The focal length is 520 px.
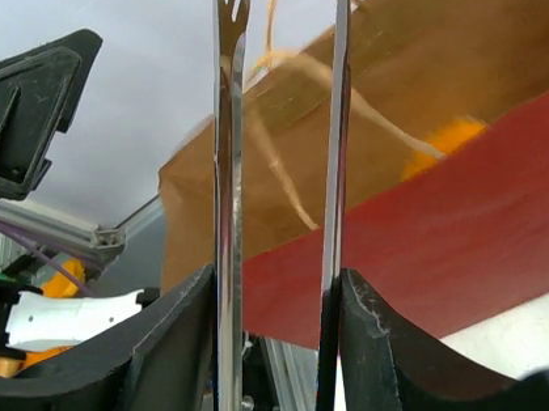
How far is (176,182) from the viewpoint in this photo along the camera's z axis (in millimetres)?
400

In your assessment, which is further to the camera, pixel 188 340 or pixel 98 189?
pixel 98 189

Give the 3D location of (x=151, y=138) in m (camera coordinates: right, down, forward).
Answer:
(-0.175, -0.096, 0.745)

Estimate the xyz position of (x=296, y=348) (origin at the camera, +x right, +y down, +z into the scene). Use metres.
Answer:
(0.026, 0.164, 0.580)

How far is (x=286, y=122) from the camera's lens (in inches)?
16.24

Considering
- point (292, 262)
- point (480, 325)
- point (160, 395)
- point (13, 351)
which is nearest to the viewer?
point (160, 395)

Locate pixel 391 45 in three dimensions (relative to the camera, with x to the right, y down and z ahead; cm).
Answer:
(8.1, -11.1, 35.4)

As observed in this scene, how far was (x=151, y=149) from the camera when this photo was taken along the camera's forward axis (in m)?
0.762

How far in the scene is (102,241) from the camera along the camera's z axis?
34.31 inches

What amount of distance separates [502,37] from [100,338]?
353 mm

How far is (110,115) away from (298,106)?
37.7cm

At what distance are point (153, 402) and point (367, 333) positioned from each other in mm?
39

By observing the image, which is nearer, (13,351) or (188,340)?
(188,340)

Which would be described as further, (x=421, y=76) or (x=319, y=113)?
(x=319, y=113)

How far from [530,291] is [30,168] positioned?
0.375 meters

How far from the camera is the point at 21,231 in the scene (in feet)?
2.553

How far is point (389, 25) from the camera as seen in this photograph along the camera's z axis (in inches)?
13.44

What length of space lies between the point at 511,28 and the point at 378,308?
0.314 metres

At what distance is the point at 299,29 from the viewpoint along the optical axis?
646 millimetres

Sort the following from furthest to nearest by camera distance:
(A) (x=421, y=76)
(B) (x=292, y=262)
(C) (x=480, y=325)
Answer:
(C) (x=480, y=325)
(A) (x=421, y=76)
(B) (x=292, y=262)

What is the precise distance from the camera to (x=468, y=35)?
0.351 m

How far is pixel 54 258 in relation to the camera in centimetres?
85.3

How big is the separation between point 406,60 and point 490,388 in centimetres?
33.3
